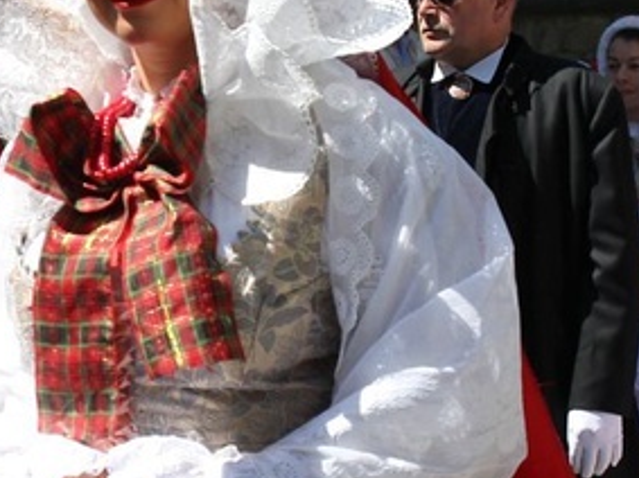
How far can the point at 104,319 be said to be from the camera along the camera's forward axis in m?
3.49

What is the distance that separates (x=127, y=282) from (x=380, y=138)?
1.21 feet

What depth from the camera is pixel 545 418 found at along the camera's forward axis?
12.0ft

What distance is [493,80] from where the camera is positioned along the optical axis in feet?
18.7

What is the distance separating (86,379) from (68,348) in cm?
5

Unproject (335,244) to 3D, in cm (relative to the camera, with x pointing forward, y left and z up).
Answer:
(343, -2, -1)

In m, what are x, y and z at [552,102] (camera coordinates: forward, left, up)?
(5.62, -0.48, 0.28)

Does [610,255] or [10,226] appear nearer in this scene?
[10,226]

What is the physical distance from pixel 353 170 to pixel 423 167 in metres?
0.09

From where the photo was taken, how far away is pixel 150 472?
3.32 metres

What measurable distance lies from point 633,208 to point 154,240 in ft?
7.47

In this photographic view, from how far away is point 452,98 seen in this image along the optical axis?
573 centimetres

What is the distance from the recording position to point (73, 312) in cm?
352

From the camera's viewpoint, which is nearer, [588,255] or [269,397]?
[269,397]

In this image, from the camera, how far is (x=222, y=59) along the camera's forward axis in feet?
11.3

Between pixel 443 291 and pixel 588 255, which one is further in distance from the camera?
pixel 588 255

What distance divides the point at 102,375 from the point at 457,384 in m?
0.46

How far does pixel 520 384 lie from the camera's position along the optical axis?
137 inches

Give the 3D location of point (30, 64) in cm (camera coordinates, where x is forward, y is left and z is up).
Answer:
(373, 39, 24)

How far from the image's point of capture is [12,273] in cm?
361

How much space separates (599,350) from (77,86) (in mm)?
1963
